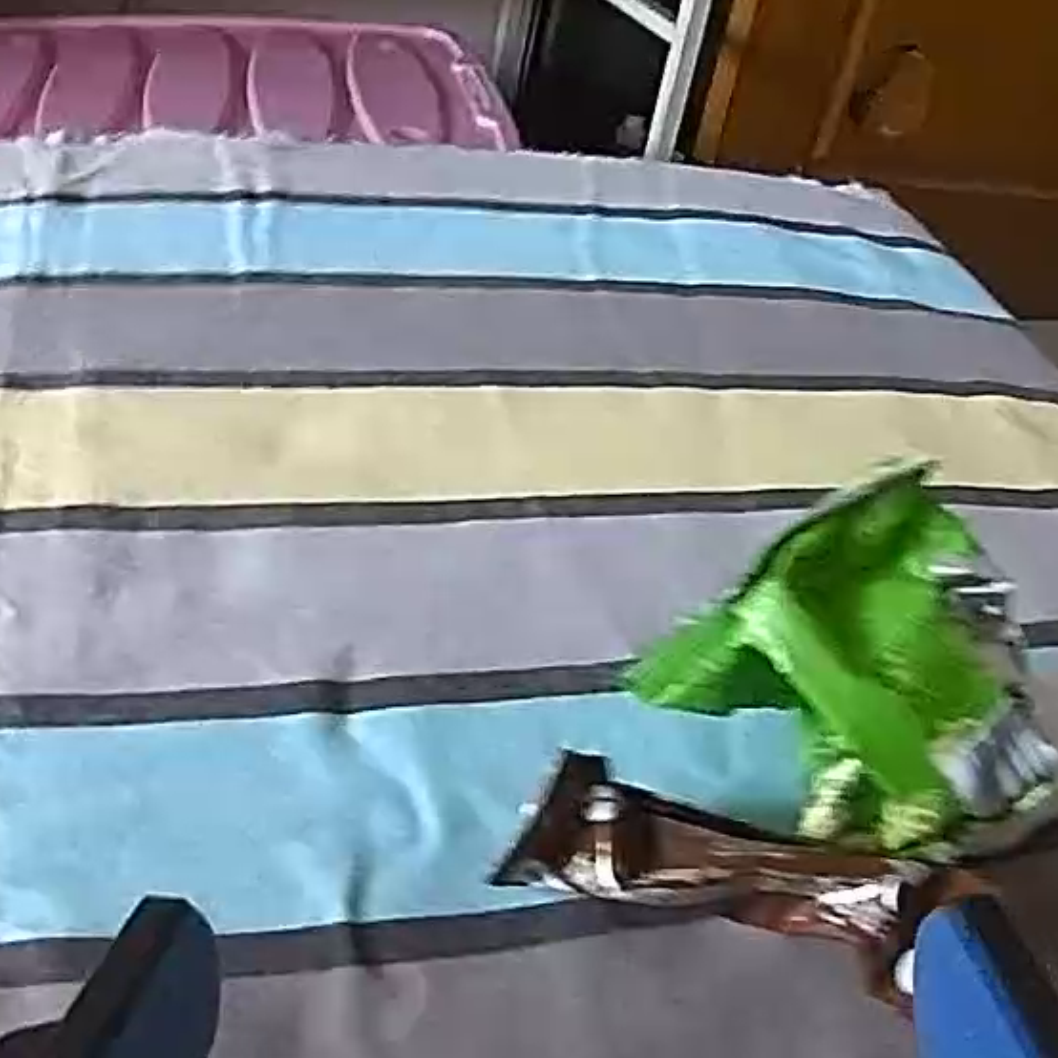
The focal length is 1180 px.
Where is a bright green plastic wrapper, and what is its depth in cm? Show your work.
Position in the image: (867, 621)
Endpoints: (764, 554), (952, 843)
Apparent size = √((952 − 764)² + (843 − 554)²) = 345 px
Actual size ≈ 5.7 cm
Depth = focal length × actual size / apparent size = 1180 × 5.7 / 345 = 19.5 cm
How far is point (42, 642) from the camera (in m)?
0.21
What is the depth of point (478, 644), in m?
0.23
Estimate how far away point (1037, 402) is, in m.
0.35
